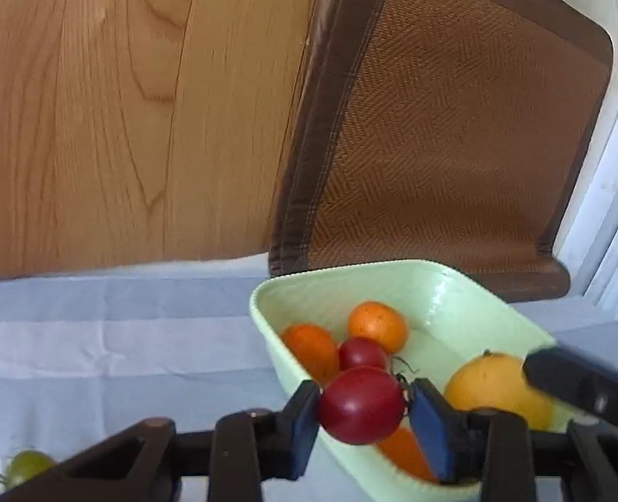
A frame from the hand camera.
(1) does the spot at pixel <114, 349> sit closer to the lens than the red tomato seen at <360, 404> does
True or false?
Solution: false
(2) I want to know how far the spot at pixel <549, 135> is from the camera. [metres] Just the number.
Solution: 0.443
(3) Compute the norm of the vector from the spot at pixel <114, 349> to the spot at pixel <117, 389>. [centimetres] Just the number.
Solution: 3.8
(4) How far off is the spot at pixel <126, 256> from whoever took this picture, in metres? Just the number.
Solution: 0.359
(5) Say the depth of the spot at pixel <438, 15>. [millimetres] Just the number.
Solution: 316
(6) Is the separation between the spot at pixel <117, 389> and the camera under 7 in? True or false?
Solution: false
